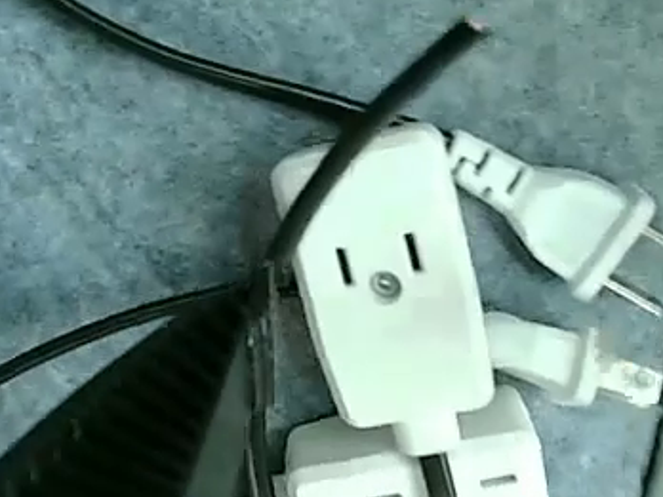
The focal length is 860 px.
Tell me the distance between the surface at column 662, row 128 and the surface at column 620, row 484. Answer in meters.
About 0.076 m.
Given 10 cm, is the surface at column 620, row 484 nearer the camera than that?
No.
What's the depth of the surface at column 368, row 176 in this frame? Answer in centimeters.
About 13.8 cm.
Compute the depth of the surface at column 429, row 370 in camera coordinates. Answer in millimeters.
About 149 mm.
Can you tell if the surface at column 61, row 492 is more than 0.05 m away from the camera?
Yes.
